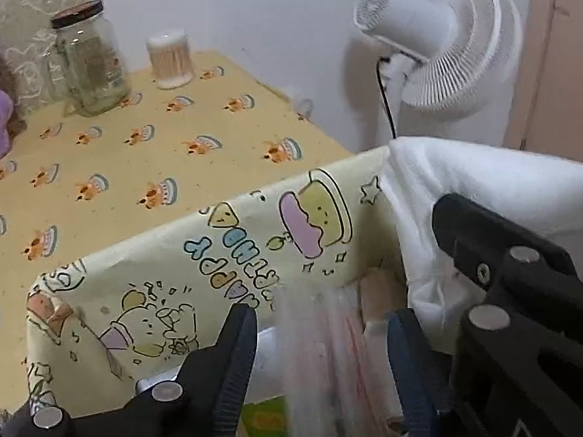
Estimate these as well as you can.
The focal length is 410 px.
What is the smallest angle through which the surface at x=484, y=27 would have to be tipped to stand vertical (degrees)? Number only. 31
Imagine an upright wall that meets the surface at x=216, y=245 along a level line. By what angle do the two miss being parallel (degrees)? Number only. 13
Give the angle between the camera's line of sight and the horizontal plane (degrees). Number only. 43
